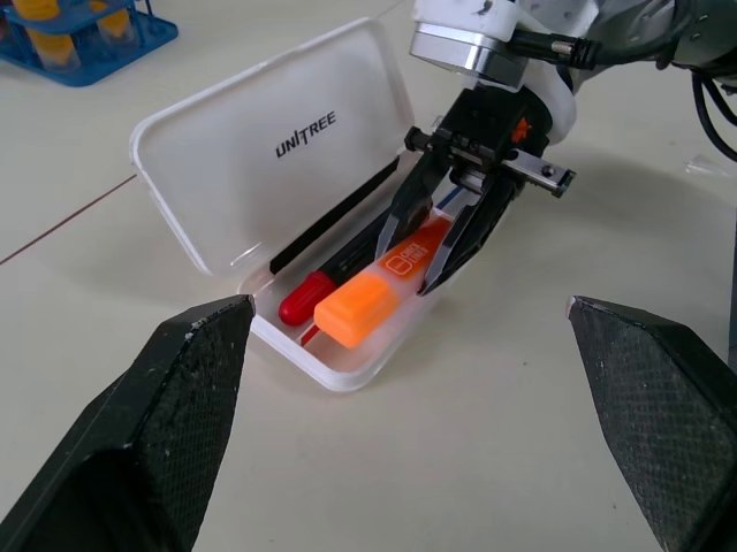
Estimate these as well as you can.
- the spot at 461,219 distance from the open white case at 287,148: 4 inches.
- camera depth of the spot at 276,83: 10 inches.
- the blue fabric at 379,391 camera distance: Blue fabric not found.
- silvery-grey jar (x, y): Can't see any silvery-grey jar.
